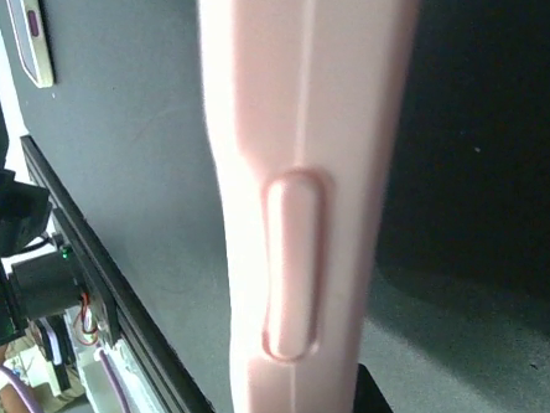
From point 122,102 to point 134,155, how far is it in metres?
0.031

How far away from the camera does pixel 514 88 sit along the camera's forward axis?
8.4cm

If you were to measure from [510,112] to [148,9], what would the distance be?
174mm

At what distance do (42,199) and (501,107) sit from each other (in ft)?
0.595

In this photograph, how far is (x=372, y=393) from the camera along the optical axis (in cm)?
7.6

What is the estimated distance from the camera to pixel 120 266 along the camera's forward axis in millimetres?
397

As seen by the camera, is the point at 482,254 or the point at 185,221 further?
the point at 185,221

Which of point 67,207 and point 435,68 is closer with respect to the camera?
point 435,68

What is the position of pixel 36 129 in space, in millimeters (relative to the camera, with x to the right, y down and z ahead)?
(-285, -92, 598)

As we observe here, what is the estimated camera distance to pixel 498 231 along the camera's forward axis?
0.094 meters

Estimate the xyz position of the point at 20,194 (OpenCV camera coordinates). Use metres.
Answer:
(-0.098, -0.005, 0.192)

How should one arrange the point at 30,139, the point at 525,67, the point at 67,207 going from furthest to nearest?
the point at 30,139
the point at 67,207
the point at 525,67

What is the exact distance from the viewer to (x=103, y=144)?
0.342 metres

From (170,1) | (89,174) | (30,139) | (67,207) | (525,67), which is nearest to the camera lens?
(525,67)

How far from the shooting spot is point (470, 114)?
93 millimetres

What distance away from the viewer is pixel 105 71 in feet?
0.958

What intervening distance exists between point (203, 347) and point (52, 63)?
0.918 feet

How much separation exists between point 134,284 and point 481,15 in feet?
1.106

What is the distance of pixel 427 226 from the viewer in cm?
11.0

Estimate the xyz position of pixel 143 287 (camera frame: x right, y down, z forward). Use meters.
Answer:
(-0.095, 0.058, 0.354)

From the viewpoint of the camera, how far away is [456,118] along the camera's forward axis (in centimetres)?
9.6

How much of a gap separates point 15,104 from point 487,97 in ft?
2.523

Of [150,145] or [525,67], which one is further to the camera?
[150,145]
